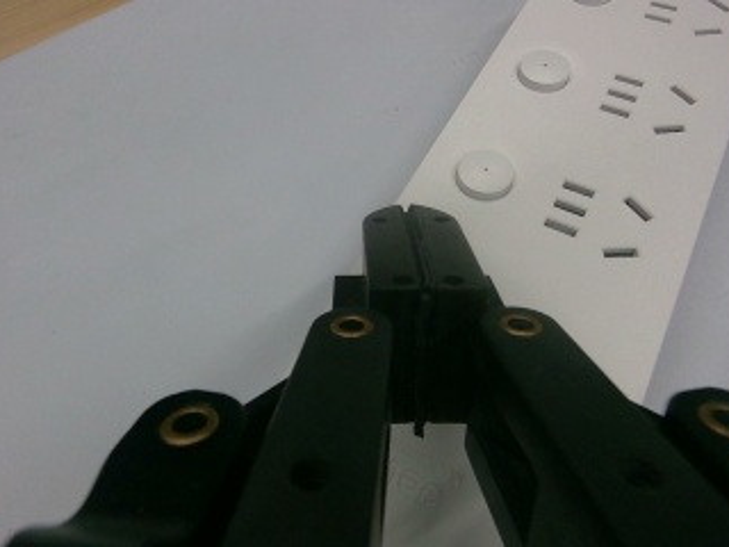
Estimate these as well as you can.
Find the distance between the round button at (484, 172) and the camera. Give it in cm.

12.5

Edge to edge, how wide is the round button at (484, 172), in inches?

0.6

